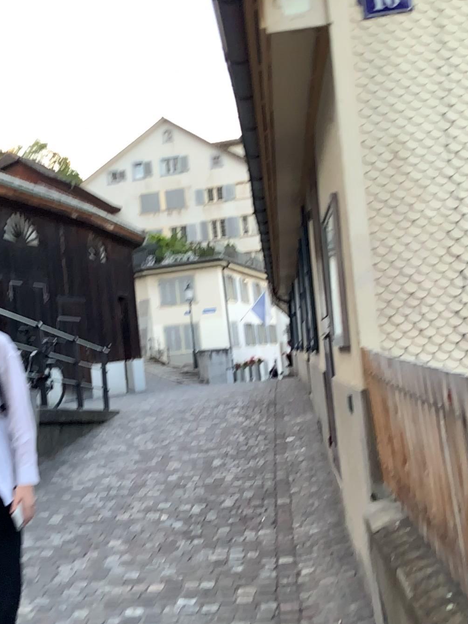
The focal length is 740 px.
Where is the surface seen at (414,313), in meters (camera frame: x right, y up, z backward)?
(0.73, -0.01, -3.01)

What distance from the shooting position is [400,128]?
305cm

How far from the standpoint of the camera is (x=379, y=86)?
307 centimetres

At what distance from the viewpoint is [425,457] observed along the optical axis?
76.5 inches

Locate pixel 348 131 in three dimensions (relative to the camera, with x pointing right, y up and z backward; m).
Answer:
(0.47, 0.74, -3.07)

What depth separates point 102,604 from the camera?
3.89 meters

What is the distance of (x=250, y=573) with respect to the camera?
4114 mm

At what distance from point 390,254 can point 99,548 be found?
2946mm

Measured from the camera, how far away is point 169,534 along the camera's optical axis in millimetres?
4983

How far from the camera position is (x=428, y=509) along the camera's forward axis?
2004 millimetres

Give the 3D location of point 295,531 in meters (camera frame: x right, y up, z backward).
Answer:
(0.40, -1.41, -4.78)

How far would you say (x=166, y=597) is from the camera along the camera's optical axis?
153 inches

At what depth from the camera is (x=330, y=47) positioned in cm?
316
